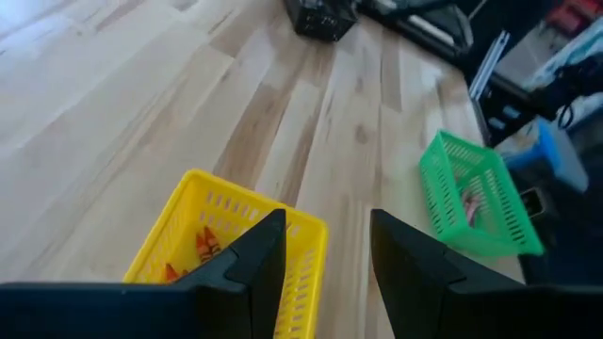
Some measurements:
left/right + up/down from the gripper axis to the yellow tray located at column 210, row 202 83mm left, 48mm down.
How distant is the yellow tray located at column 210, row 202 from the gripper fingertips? Around 151mm.
